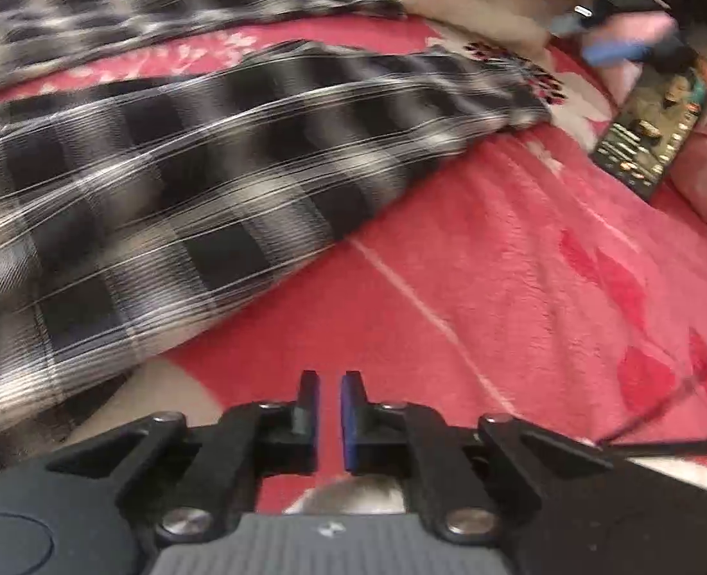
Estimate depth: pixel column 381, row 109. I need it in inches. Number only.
11.6
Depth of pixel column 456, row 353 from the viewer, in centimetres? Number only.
21.2
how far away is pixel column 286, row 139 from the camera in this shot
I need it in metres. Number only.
0.252
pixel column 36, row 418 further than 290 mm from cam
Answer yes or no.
no
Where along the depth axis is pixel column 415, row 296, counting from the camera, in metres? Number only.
0.225
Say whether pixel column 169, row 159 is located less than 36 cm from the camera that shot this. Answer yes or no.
yes
